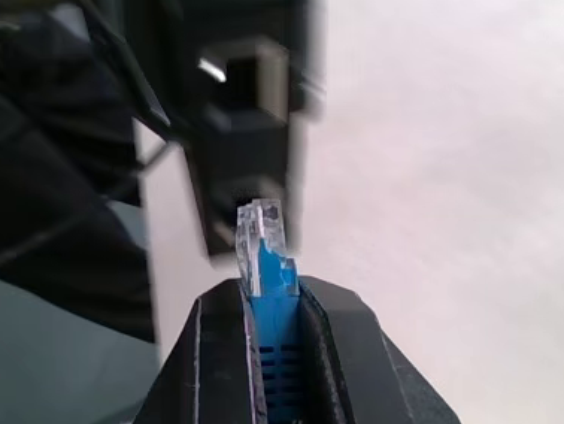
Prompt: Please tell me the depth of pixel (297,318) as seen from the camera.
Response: 3.3 inches

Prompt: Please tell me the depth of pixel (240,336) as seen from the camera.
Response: 2.9 inches

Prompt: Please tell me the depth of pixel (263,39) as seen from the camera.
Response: 3.8 inches

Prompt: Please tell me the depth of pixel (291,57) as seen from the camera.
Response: 4.0 inches

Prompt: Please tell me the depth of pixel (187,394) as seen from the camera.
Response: 2.5 inches

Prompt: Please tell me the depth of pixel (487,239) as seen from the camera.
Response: 8.8 inches

